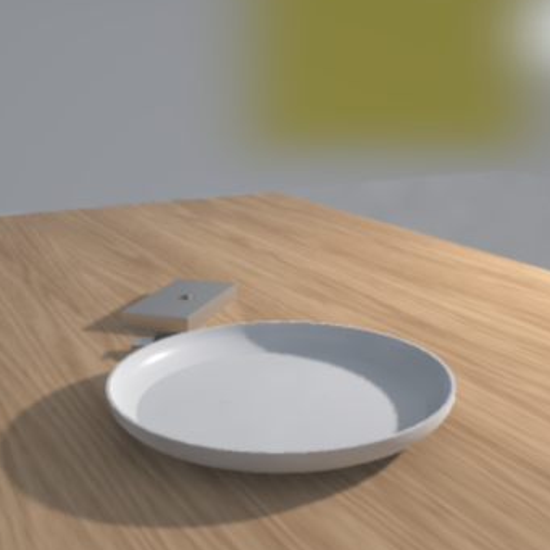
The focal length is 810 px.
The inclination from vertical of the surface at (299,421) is 90°.
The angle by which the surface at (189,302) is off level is 2°.
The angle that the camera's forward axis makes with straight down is 75°.
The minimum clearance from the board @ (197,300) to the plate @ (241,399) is 4.3 centimetres.
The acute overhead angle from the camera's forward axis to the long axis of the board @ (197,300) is 18°.
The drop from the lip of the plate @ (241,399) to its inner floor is 1.3 centimetres.
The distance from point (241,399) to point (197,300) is 14.1 centimetres.
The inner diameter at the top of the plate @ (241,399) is 14.8 centimetres.
